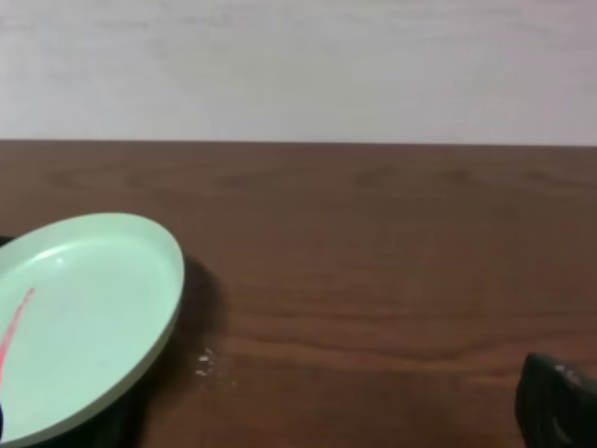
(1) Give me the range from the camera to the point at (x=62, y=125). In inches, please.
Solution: ~24.4 inches
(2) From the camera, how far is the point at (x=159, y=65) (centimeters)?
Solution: ~57.7 centimeters
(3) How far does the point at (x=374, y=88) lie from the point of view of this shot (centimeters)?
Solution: ~58.3 centimeters
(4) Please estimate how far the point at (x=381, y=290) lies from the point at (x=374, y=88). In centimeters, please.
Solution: ~27.7 centimeters
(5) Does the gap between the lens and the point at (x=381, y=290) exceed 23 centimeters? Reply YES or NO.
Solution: YES
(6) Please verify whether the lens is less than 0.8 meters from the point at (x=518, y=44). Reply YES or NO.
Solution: YES
